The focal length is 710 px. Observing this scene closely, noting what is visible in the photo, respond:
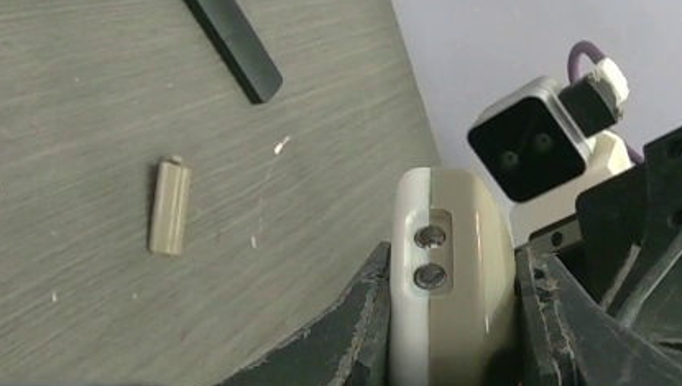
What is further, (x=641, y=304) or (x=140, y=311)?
(x=140, y=311)

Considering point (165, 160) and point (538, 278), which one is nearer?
point (538, 278)

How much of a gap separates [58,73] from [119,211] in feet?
0.273

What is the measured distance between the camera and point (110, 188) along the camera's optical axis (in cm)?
44.0

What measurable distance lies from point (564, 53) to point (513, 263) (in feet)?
2.292

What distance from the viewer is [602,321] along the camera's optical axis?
3.70 inches

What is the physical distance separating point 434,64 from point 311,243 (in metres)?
0.334

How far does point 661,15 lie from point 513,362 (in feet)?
2.301

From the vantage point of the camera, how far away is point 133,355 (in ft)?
1.417

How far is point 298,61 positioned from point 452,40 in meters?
0.258

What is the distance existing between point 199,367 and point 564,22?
1.727 feet

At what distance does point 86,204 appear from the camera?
425 millimetres

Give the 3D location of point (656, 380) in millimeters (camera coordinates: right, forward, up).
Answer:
(33, 71, -20)

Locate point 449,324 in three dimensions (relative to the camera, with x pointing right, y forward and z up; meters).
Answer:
(0.017, 0.107, -0.020)

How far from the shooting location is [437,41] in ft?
2.691

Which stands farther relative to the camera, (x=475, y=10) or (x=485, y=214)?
(x=475, y=10)

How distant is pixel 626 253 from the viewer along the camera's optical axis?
0.767ft

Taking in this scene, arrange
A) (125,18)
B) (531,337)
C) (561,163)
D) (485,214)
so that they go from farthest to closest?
(125,18)
(561,163)
(485,214)
(531,337)

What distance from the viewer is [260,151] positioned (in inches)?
22.03

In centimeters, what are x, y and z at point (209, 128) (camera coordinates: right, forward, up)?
(-8.7, 51.7, 4.5)

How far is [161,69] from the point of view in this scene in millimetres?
490

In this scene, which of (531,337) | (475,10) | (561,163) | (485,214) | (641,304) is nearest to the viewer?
(531,337)

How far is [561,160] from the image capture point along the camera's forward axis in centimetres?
28.5
